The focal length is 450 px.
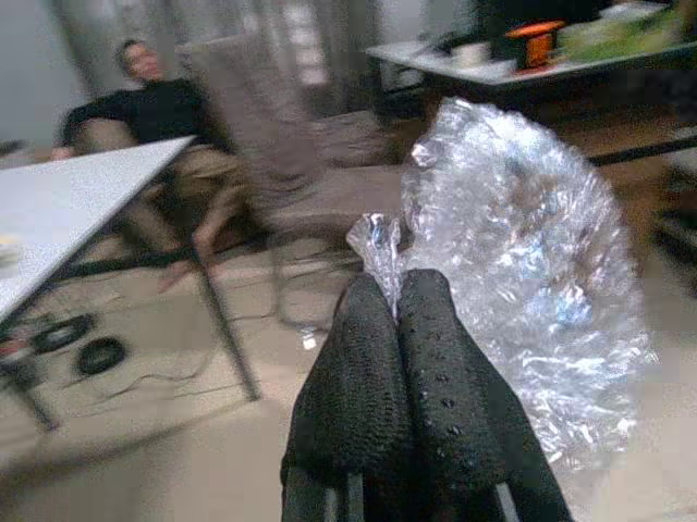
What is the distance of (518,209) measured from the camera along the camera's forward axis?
5.03 inches

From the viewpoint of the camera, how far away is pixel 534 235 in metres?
0.128

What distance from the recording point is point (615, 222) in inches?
5.45

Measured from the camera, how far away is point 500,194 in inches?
4.90

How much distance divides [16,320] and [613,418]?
51.3cm

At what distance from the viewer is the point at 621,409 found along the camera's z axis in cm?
11.5

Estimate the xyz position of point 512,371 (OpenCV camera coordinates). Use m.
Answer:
(0.042, 0.029, 0.115)

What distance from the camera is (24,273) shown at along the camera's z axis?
1.532ft

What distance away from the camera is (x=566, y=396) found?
118 mm

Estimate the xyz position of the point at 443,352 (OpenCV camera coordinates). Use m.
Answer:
(0.014, 0.014, 0.067)

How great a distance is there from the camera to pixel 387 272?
0.345 feet

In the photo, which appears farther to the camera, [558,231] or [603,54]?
[603,54]

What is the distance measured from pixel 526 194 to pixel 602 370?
0.054 metres

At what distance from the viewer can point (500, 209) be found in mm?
125

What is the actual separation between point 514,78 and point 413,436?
0.932 meters

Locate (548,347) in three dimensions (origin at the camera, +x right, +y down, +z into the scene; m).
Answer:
(0.053, 0.023, 0.119)

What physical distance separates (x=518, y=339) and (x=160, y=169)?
31.90 inches

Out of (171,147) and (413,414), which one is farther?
(171,147)

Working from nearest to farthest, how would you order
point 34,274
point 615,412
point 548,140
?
point 615,412
point 548,140
point 34,274

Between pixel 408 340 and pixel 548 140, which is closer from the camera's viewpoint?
pixel 408 340

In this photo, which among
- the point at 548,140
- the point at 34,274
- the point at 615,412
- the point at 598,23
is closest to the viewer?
the point at 615,412

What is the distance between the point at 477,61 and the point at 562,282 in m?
1.104
